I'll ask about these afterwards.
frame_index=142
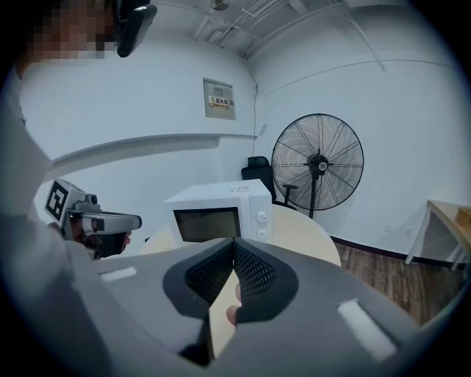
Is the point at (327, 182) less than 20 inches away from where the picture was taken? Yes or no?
No
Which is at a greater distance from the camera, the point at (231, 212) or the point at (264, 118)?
The point at (264, 118) is further away.
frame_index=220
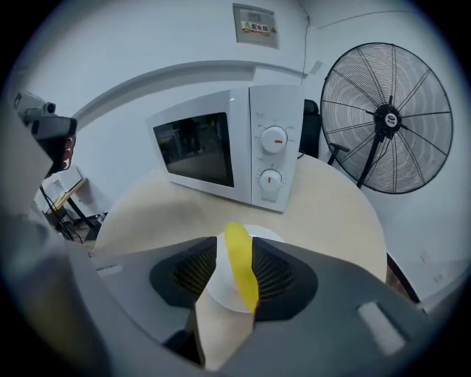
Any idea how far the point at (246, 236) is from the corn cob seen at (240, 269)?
Around 2.2 inches, point to point.
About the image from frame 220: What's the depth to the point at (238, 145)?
7.8 inches from the camera.
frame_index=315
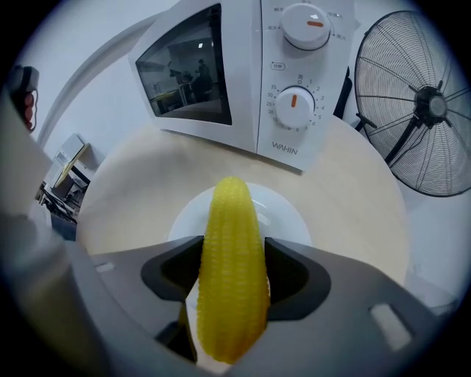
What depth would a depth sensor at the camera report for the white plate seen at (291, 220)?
4.5 inches.
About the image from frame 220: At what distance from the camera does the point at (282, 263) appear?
Around 2.3 inches.
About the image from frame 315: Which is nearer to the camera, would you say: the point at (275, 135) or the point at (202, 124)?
the point at (275, 135)
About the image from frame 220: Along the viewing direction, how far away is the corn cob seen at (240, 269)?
About 5.5 inches.
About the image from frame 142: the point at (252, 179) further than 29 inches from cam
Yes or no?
Yes
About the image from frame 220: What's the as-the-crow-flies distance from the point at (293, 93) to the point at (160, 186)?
The distance is about 19.6 inches.
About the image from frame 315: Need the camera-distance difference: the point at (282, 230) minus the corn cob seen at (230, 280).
By about 2.2 inches.
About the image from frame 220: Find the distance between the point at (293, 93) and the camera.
I'd estimate 4.7 inches.
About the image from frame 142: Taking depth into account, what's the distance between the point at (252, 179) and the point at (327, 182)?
roughly 38.4 inches
